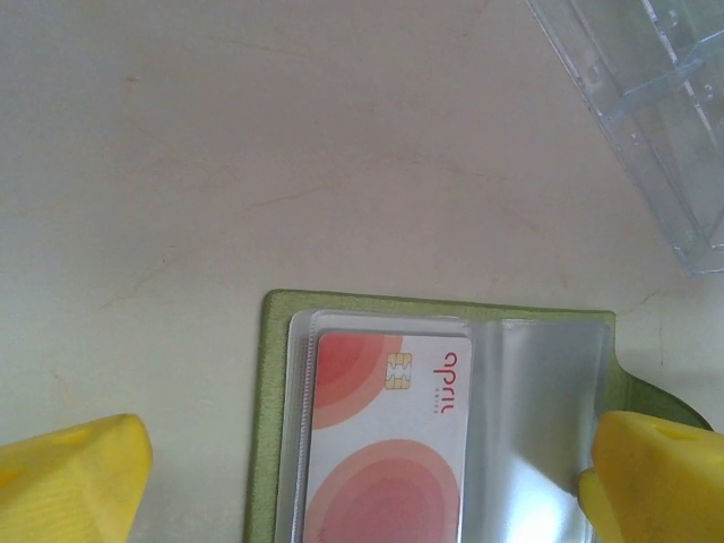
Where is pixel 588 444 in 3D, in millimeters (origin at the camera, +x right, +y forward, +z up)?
(99, 193, -76)

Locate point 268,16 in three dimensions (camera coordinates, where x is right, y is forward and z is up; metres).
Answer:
(-0.029, 0.134, 0.077)

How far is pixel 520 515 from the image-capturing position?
176mm

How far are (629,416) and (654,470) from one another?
1.2 centimetres

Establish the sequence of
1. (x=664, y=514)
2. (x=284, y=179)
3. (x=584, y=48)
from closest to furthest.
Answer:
(x=664, y=514), (x=284, y=179), (x=584, y=48)

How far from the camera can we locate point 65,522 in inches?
2.77

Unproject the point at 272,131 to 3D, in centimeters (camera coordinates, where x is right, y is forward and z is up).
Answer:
(-2.7, 13.4, 4.2)

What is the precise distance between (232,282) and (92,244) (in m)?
0.04

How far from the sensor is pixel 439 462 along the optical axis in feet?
0.50

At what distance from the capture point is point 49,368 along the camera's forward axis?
110 millimetres

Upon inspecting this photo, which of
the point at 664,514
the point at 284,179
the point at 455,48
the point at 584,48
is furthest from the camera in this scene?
the point at 584,48

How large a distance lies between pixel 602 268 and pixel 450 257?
84 mm

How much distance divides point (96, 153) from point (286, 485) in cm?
10.8

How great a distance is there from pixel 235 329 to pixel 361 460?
5.7cm

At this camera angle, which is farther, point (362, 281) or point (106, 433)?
point (362, 281)

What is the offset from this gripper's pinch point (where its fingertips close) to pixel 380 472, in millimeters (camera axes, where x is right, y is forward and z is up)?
(4, 48, -30)

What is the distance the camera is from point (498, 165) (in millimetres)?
173

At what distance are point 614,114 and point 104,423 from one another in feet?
0.74

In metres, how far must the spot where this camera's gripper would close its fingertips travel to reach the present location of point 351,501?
0.06

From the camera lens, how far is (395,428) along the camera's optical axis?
0.473 feet

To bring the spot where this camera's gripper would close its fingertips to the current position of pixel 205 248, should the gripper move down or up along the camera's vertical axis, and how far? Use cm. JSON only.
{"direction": "up", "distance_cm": 4.1}

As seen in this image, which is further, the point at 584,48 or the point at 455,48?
the point at 584,48

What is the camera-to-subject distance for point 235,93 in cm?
13.0

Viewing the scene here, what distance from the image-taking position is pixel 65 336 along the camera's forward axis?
11.1 centimetres

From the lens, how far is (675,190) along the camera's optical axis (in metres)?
0.22

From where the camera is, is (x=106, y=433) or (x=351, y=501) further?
(x=351, y=501)

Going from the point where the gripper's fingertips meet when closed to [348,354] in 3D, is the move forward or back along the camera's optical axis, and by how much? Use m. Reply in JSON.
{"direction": "forward", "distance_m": 0.044}
